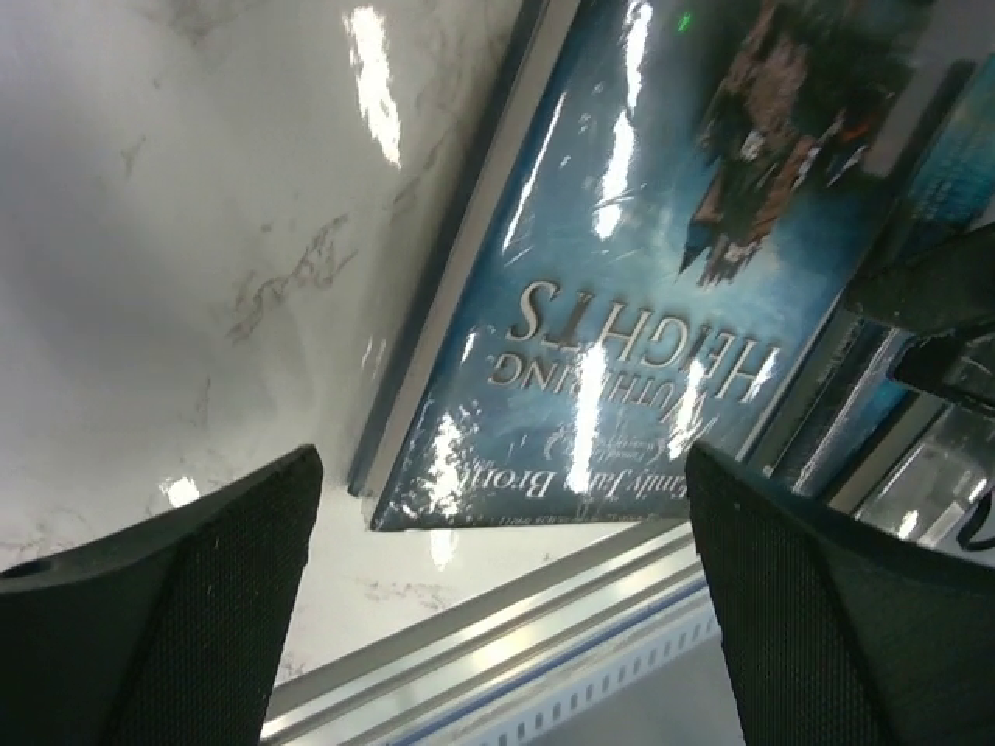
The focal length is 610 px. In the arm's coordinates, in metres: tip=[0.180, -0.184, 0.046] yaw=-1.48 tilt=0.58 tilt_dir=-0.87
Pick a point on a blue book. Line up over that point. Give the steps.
Blue book: pixel (678, 205)
Spot straight below the gripper: (467, 412)
Offset right in the image ≈ 0.063 m
Offset up in the image ≈ 0.048 m
Image right, in the arm's axes = (cos(yaw), sin(yaw)) = (cos(-1.48), sin(-1.48)) = (0.091, -0.996)
Image up, in the arm's axes = (-sin(yaw), cos(yaw)) = (0.996, 0.091)
Move = offset right × image right + offset up × image up = 0.063 × (0.091, -0.996) + 0.048 × (0.996, 0.091) = (0.054, -0.058) m
Goal = tip + move = (0.180, -0.184) + (0.054, -0.058) = (0.234, -0.242) m
Length of the move = √(0.054² + (-0.058)²) = 0.079 m
Lined up to begin with (within 0.02 m)? 0.079 ≥ 0.02, so no
